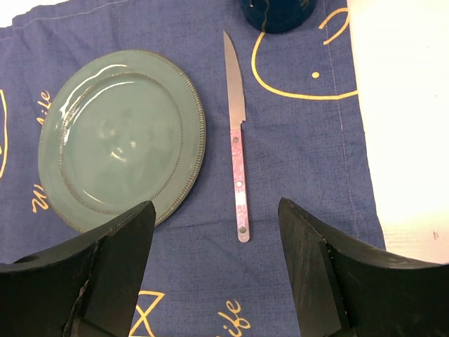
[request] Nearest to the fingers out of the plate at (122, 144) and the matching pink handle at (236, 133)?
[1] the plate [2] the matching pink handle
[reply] 2
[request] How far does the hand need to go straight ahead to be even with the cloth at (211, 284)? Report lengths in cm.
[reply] 0.9 centimeters
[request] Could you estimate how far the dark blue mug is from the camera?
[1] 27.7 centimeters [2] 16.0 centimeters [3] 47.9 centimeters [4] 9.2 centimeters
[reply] 1
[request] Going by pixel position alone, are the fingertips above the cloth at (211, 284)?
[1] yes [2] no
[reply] 1
